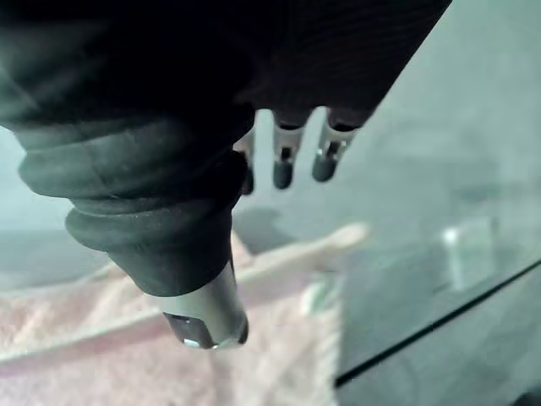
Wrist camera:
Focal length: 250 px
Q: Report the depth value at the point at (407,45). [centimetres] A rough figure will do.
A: 7 centimetres
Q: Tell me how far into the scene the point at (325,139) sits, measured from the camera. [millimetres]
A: 144 millimetres
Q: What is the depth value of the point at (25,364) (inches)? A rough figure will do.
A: 8 inches
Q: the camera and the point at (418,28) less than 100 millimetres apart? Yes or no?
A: yes
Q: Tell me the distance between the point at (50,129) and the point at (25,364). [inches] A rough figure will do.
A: 10 inches
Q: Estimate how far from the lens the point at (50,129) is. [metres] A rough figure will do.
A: 0.05 metres
